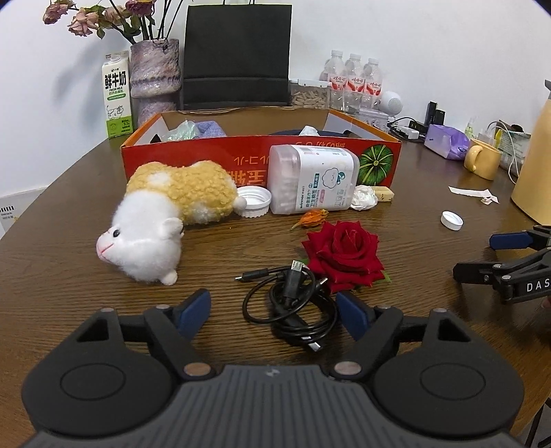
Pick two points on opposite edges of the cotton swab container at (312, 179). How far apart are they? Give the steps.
Real size ≈ 6.2 cm
Opposite edges: (312, 209), (314, 146)
Apparent size = √((314 − 312)² + (209 − 146)²) = 63 px
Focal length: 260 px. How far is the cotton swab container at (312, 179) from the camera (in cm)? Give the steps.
Depth = focal length × real size ÷ apparent size = 260 × 6.2 ÷ 63 = 25.6 cm
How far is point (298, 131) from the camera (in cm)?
41.2
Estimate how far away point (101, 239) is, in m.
0.153
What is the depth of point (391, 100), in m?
0.661
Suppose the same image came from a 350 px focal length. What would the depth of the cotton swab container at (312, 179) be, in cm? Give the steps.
Depth = focal length × real size ÷ apparent size = 350 × 6.2 ÷ 63 = 34.4 cm
